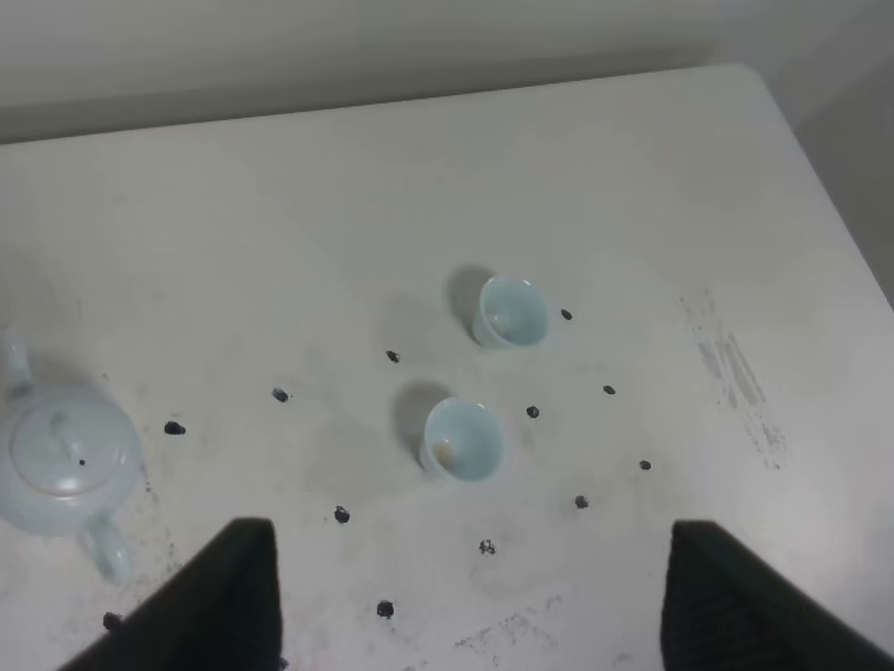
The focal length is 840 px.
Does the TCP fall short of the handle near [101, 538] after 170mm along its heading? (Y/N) Y
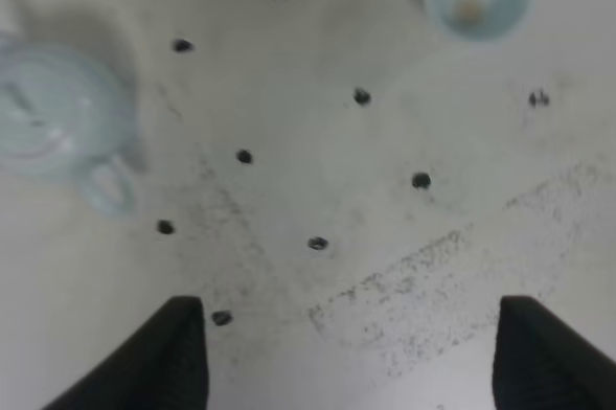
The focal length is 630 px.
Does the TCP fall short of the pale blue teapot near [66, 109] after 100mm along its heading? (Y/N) Y
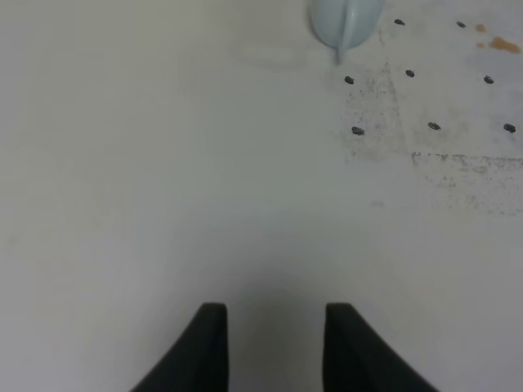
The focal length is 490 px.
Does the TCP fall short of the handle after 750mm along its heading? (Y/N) N
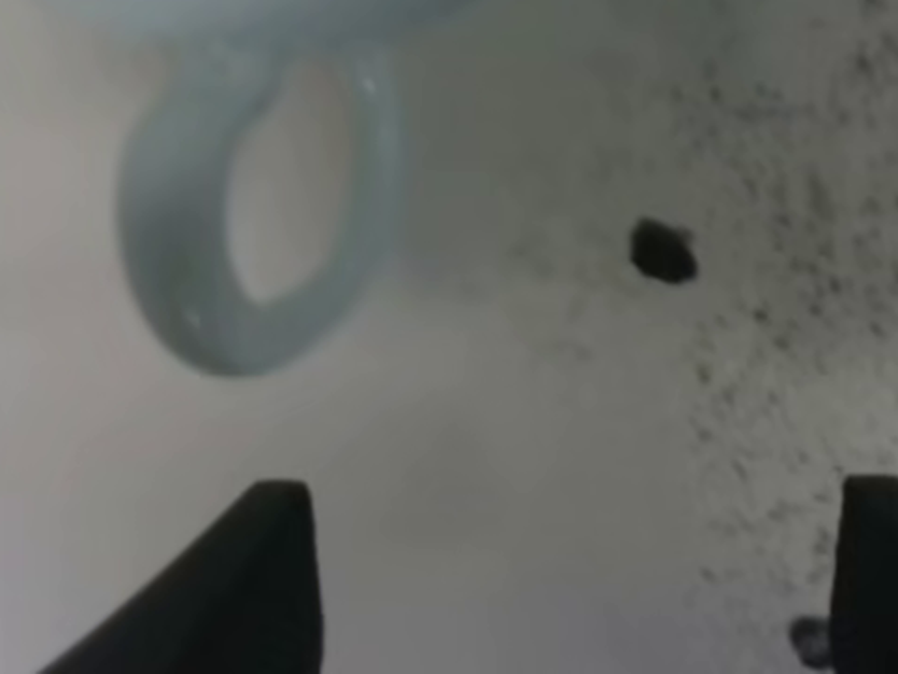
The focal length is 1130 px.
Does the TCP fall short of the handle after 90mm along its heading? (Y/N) N
